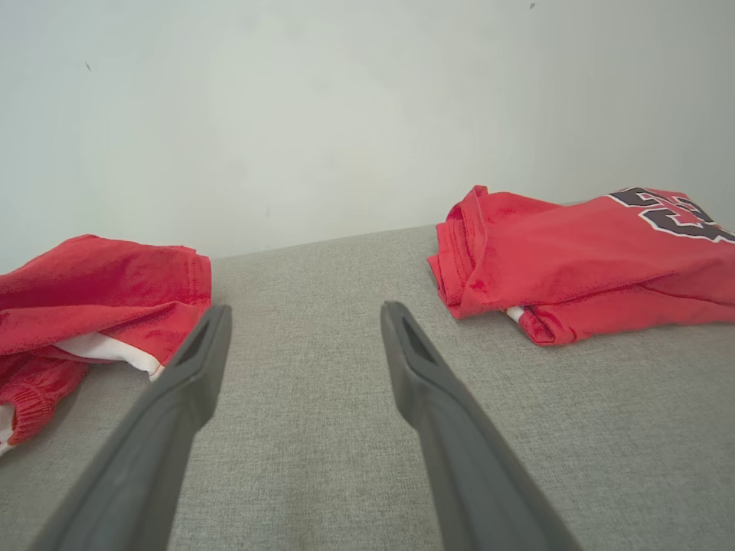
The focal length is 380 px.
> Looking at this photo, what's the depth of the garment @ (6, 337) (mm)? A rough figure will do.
197 millimetres
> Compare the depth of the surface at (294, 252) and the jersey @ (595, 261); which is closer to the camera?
The jersey @ (595, 261)
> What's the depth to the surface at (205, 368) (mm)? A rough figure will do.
78 millimetres
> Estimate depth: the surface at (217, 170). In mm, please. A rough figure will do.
541 millimetres
